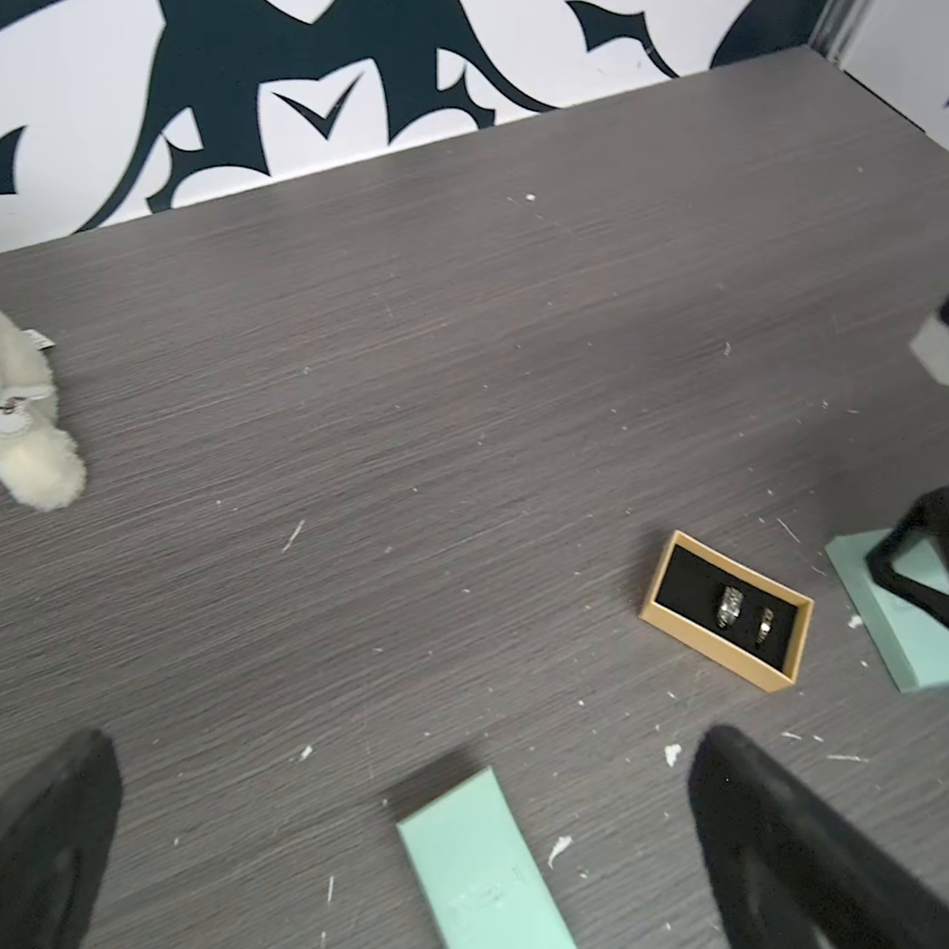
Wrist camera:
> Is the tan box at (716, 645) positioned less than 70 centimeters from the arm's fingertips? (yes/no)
Yes
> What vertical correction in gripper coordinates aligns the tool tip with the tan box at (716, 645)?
Down 16.2 centimeters
